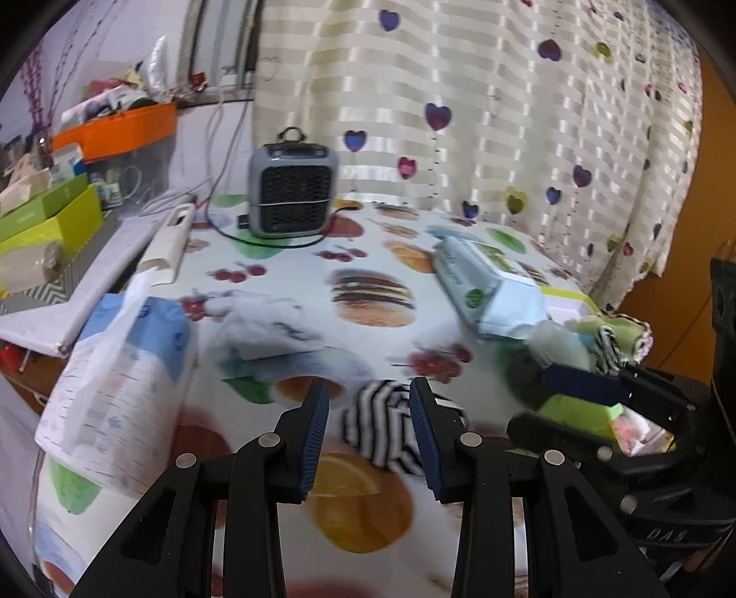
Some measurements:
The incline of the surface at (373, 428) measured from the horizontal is 34 degrees.
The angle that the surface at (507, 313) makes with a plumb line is 38 degrees.
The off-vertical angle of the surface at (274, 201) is 2 degrees.
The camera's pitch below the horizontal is 38 degrees.
